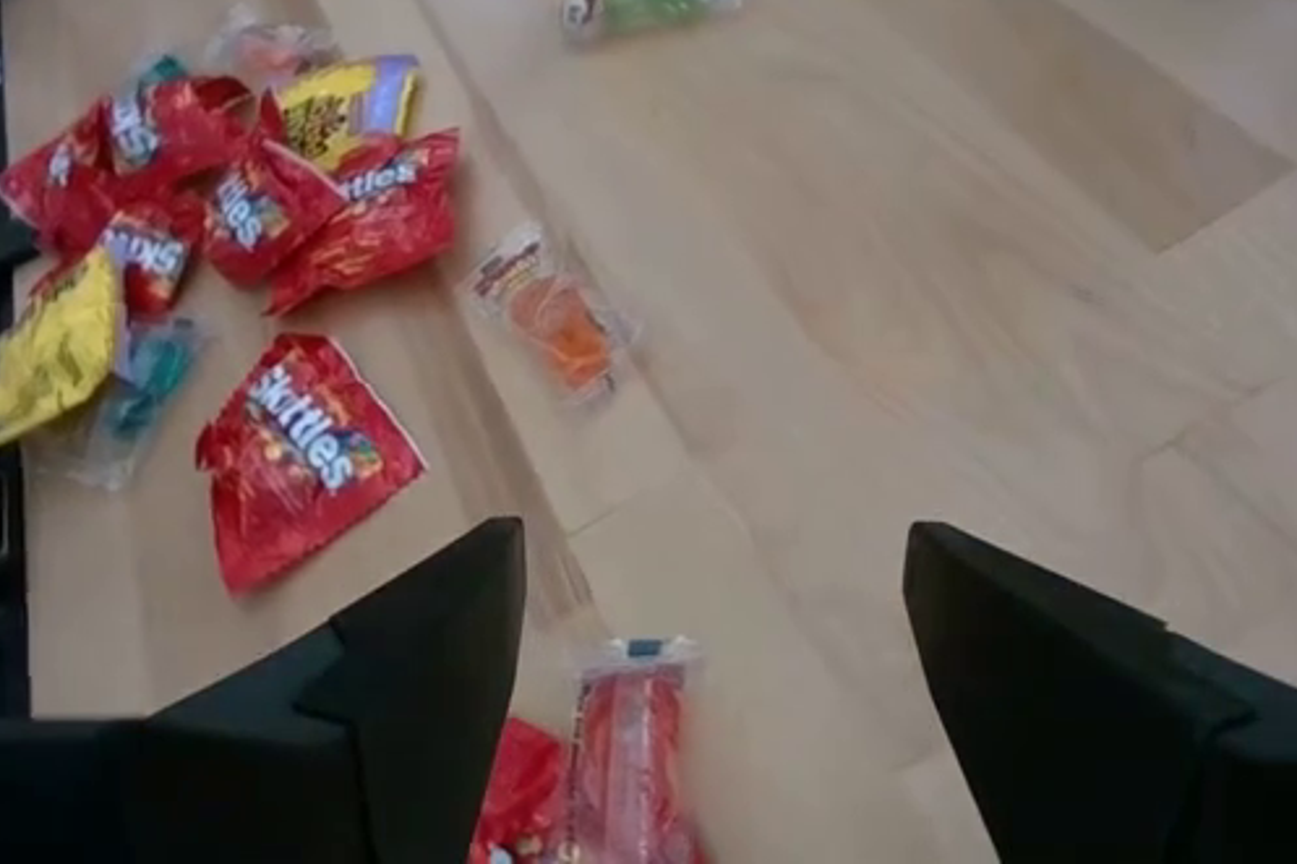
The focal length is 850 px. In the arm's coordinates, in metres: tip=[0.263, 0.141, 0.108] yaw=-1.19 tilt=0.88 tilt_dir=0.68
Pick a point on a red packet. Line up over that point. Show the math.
Red packet: at (625, 734)
Spot straight below the gripper: (840, 678)
Error right in the picture ≈ -0.052 m
Error up in the picture ≈ -0.012 m
Picture right, in the arm's axes = (cos(yaw), sin(yaw)) = (cos(-1.19), sin(-1.19)) = (0.372, -0.928)
Picture up, in the arm's axes = (-sin(yaw), cos(yaw)) = (0.928, 0.372)
Move = error right · picture right + error up · picture up = -0.052 · (0.372, -0.928) + (-0.012) · (0.928, 0.372) = (-0.030, 0.044) m
Goal = tip + move = (0.263, 0.141) + (-0.030, 0.044) = (0.233, 0.185) m
Distance to move = √((-0.030)² + 0.044²) = 0.053 m
Lined up already (within 0.02 m)? 0.053 ≥ 0.02, so no
